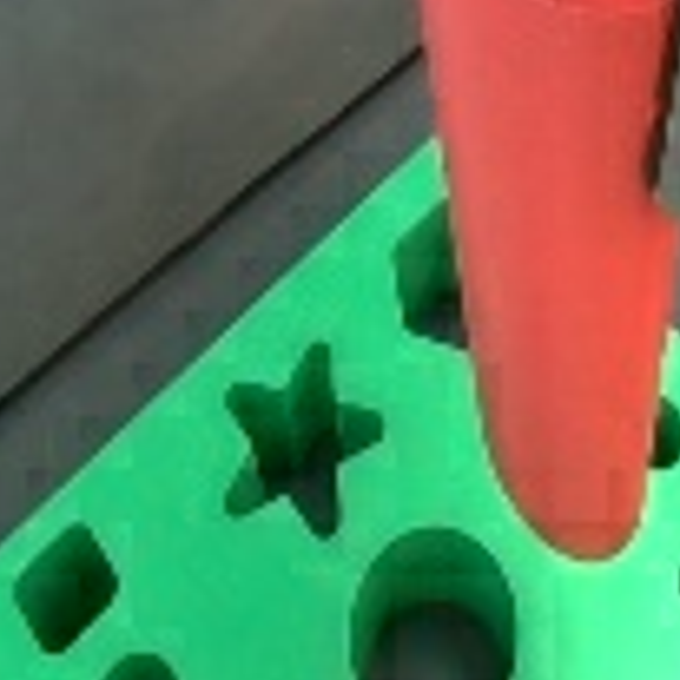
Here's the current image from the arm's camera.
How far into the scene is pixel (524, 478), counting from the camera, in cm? Approx. 22.8 centimetres
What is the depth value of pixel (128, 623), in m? Approx. 0.338 metres
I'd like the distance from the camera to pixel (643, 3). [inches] Approx. 4.6 inches
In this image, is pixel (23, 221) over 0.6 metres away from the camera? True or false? False
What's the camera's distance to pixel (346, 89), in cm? Approx. 46.6 centimetres
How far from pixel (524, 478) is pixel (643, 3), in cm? Approx. 12.3 centimetres
